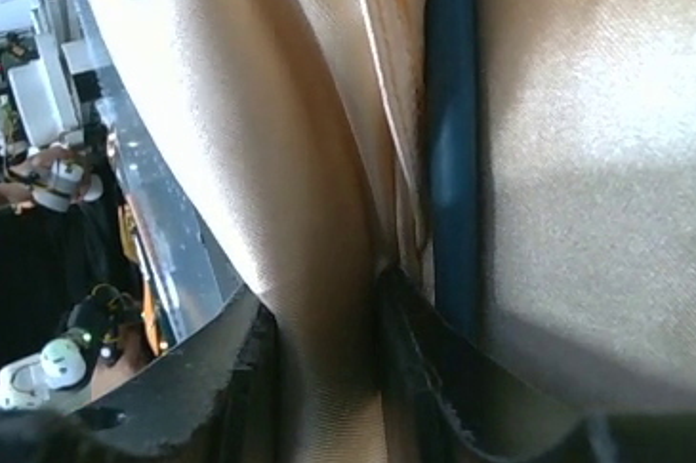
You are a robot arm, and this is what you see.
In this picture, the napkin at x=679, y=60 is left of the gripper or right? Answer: right
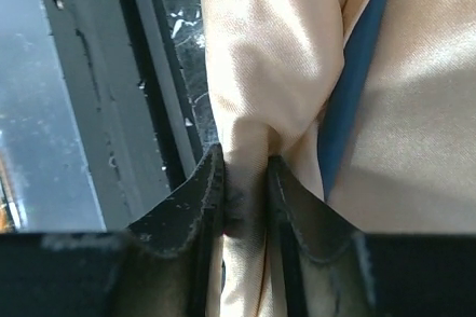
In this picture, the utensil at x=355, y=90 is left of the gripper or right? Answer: right
